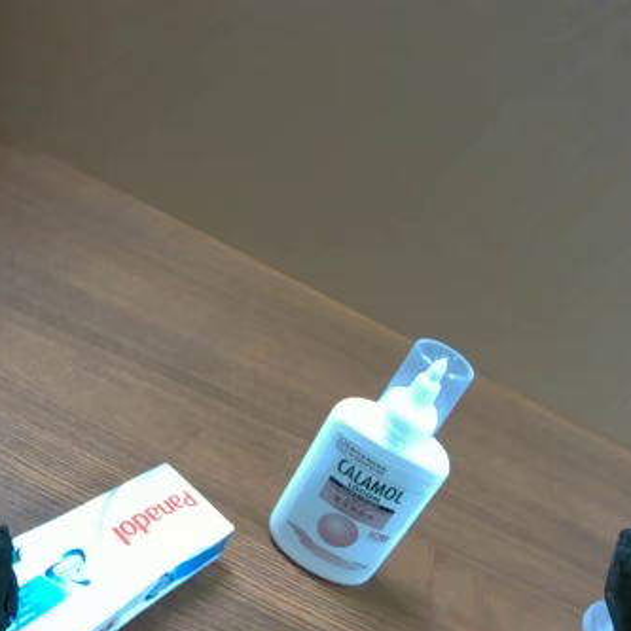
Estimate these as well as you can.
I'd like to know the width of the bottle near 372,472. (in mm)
62mm

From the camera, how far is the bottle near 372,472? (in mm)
Depth: 285mm.

